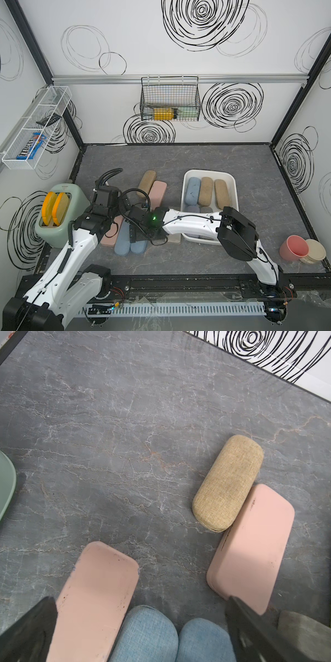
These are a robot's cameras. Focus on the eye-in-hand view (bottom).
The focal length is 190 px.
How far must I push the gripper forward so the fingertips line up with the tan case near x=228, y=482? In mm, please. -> Roughly 177 mm.
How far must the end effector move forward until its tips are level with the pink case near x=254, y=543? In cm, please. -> Roughly 12.8 cm.
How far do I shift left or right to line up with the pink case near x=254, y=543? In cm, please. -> Right by 14.6 cm.
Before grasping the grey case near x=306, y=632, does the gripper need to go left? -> No.
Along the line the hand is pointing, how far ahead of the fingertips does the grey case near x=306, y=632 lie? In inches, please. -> Roughly 2.6 in.
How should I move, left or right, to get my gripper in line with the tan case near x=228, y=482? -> Right.
